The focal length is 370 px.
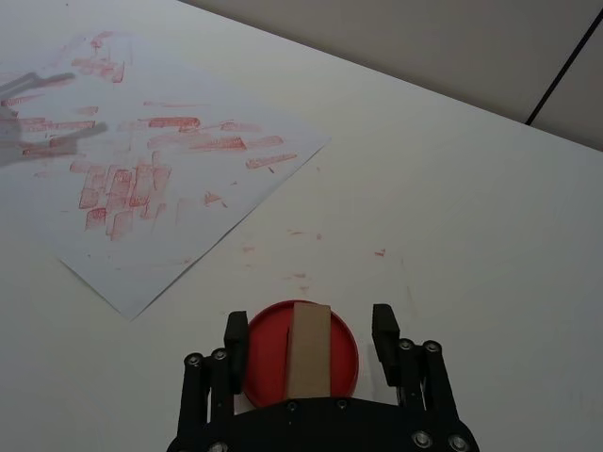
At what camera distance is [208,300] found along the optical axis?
0.218 meters

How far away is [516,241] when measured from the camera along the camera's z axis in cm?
26.8

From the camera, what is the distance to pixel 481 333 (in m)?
0.220

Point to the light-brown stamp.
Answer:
(307,350)

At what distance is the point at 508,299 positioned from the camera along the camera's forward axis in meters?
0.236

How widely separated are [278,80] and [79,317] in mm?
277

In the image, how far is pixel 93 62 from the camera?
0.362 m

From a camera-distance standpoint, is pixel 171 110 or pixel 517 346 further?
pixel 171 110

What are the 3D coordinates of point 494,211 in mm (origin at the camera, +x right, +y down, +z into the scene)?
(148, -11, 285)

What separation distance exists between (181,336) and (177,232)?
0.240ft

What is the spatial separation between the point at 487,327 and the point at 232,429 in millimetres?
179

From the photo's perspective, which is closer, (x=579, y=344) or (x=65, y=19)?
(x=579, y=344)

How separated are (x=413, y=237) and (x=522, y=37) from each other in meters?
0.239

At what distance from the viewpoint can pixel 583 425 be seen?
0.193 meters

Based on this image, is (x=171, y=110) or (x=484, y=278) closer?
(x=484, y=278)

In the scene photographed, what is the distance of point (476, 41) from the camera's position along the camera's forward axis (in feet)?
1.186

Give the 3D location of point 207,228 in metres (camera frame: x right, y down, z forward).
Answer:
(-0.065, 0.001, 0.251)

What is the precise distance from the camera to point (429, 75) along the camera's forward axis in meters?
0.402
